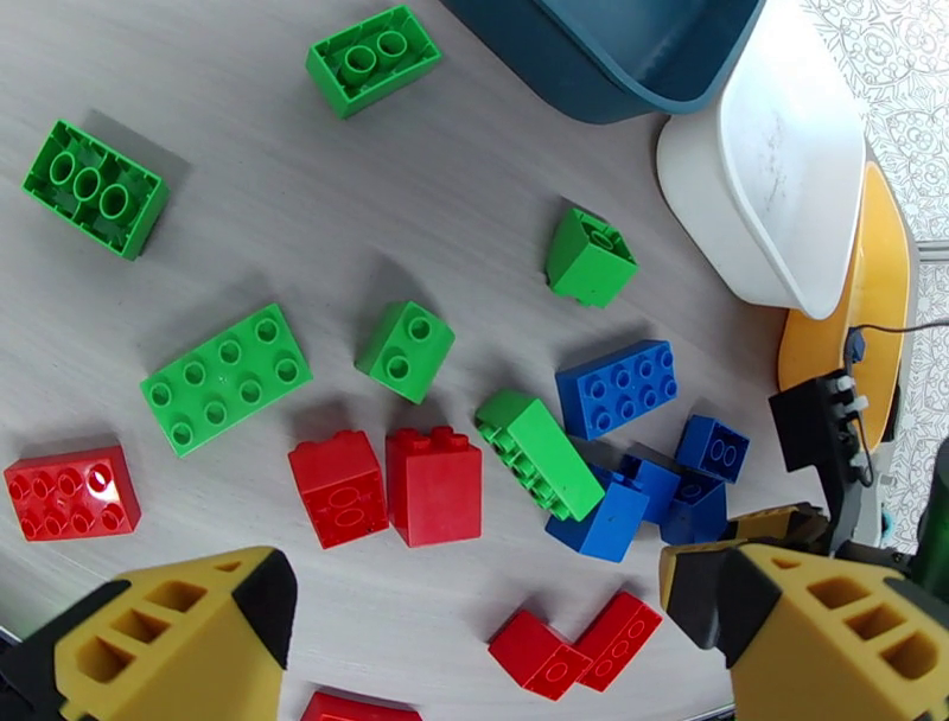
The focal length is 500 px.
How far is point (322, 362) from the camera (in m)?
0.195
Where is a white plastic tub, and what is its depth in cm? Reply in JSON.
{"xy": [763, 168], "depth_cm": 32.2}
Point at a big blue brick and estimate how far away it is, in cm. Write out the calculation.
Pixel: (607, 391)
Opposite edges: (606, 356), (630, 420)
Size in pixels = √((630 − 606)² + (420 − 356)²) = 68 px
Actual size ≈ 3.4 cm
Distance = focal length × actual size ÷ size in pixels = 500 × 3.4 ÷ 68 = 25.0 cm
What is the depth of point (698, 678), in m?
0.344
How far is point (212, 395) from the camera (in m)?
0.159
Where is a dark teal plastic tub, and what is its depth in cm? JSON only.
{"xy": [607, 61], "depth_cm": 16.9}
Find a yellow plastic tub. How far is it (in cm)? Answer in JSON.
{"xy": [874, 297], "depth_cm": 39.3}
